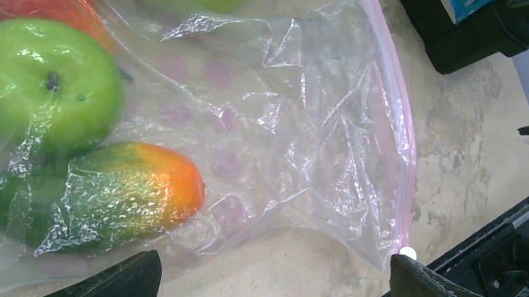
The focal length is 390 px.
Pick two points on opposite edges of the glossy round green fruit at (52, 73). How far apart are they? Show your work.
Actual span ~ 7.3 cm
Edges: (10, 141), (79, 31)
Span in pixels = sqrt((79 - 10)**2 + (141 - 31)**2) = 130 px
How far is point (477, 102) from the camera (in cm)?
57.6
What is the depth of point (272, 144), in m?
0.352
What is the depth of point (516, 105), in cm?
64.8
